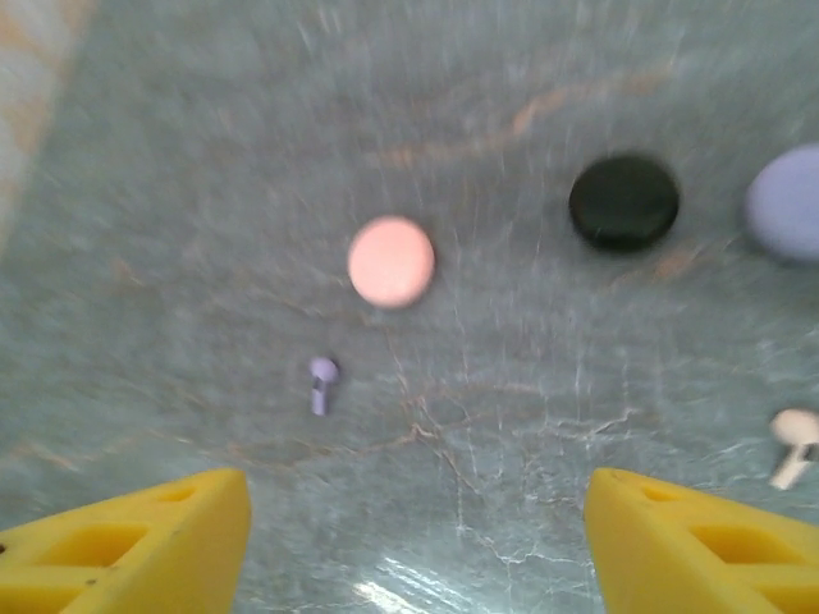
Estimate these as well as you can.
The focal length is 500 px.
Counting sideways only, which of the black round disc near (623, 198) or the pink round disc near (390, 259) sits farther from the left side of the frame? the black round disc
After turning this image 90 degrees to the right, is the black round disc near (623, 198) in the top or bottom half? bottom
